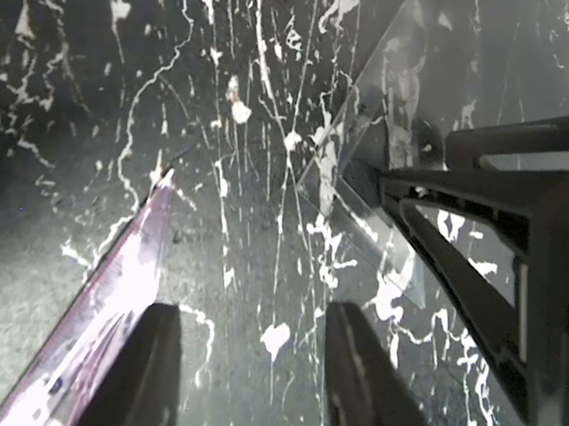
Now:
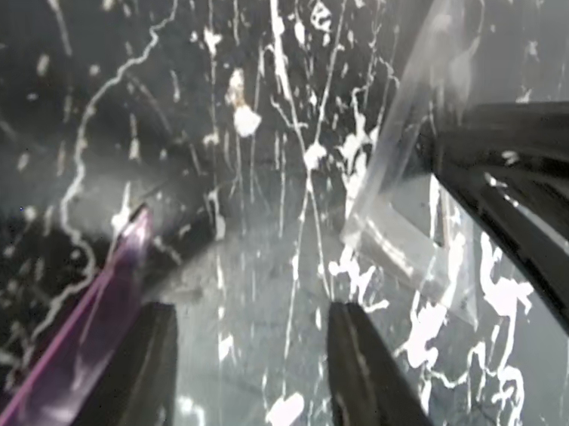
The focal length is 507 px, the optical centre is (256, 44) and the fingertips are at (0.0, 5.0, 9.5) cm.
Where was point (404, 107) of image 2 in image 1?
[362, 108]
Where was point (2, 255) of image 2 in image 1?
[82, 191]
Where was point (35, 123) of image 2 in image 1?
[102, 106]
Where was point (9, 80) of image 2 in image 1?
[88, 78]
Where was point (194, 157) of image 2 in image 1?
[204, 135]
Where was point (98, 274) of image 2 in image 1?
[141, 210]
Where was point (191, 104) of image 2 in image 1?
[202, 98]
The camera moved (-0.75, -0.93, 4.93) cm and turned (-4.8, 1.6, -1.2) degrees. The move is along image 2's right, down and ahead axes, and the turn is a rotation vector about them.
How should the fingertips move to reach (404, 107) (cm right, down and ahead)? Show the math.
In image 1: (362, 108)
Lens distortion: small
Corrected for the turn = (362, 108) rotated by (4.8, -1.6, 1.2) degrees = (346, 67)
Disparity in x = 346 - 404 = -58 px
Pixels from centre = 346 - 256 = 90 px
Depth = (focal length × move right - pixels from centre × move ahead) / disparity = (507 × (-0.75) - 90 × 4.93) / (-58) = (-380.25 - 443.7) / (-58) = -823.95 / (-58) = 14.2 cm
Right of the camera = (x - centre x) × depth / focal length = (404 - 256) × 14.2 / 507 = 4.1 cm
Down from the camera = (y - centre y) × depth / focal length = (107 - 44) × 14.2 / 507 = 1.8 cm
Offset = (right, down, depth) - fingertips = (4.1, 1.8, 14.2) - (0.0, 5.0, 9.5) = (4.1, -3.2, 4.7) cm
Between the fingers? no
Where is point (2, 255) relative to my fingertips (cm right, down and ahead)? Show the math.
In image 1: (82, 191)
Lens distortion: small
Corrected for the turn = (82, 191) rotated by (4.8, -1.6, 1.2) degrees = (67, 143)
Disparity in y = 143 - 255 = -112 px
Pixels from centre = 143 - 44 = 99 px
Depth = (focal length × move down - pixels from centre × move ahead) / disparity = (507 × (-0.93) - 99 × 4.93) / (-112) = (-471.51 - 488.07) / (-112) = -959.58 / (-112) = 8.6 cm
Right of the camera ≈ -4.3 cm
Down from the camera ≈ 3.4 cm
Offset = (right, down, depth) - fingertips = (-4.3, 3.4, 8.6) - (0.0, 5.0, 9.5) = (-4.3, -1.6, -0.9) cm
Between the fingers? no
